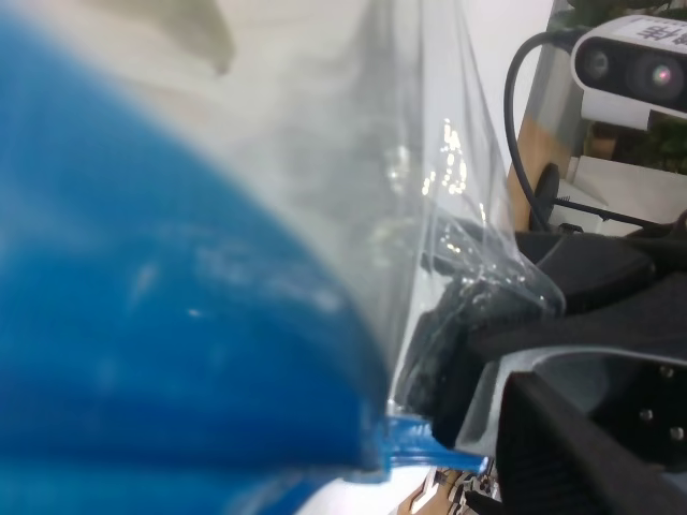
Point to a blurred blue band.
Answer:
(161, 322)

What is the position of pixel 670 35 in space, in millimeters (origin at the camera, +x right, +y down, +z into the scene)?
(107, -75, 219)

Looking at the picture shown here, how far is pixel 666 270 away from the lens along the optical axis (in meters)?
0.164

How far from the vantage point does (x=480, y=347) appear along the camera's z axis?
0.126 meters

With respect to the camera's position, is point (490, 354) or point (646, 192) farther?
point (646, 192)

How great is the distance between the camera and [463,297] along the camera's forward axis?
133 mm

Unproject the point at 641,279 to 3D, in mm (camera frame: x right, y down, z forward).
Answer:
(71, 4, 160)

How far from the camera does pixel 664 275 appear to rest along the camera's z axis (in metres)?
0.162

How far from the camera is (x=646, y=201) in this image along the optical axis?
8.706ft

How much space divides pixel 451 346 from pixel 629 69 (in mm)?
144

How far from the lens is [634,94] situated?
0.224 meters

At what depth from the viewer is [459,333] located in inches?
5.22

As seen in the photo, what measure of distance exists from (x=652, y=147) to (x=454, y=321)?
2.863 metres

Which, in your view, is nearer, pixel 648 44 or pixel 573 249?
pixel 573 249

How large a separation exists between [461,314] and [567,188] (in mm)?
2886

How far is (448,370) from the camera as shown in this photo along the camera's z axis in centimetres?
13.2

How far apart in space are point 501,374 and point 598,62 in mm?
155

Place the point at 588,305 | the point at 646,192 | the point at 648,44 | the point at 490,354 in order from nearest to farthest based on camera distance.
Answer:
the point at 490,354 → the point at 588,305 → the point at 648,44 → the point at 646,192
